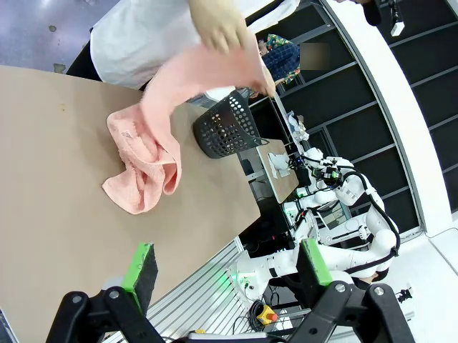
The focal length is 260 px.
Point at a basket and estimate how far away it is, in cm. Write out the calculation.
Pixel: (225, 130)
Edge pixels: (213, 106), (238, 151)
Size in the image = √((238 - 213)² + (151 - 106)²) = 51 px
Real size ≈ 20.2 cm
Distance from the camera = focal length × real size / size in the image = 260 × 20.2 / 51 = 103.0 cm
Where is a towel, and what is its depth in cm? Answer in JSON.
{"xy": [139, 128], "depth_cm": 64.1}
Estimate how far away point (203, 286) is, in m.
0.92
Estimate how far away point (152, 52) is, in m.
0.66
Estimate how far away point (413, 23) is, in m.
3.12
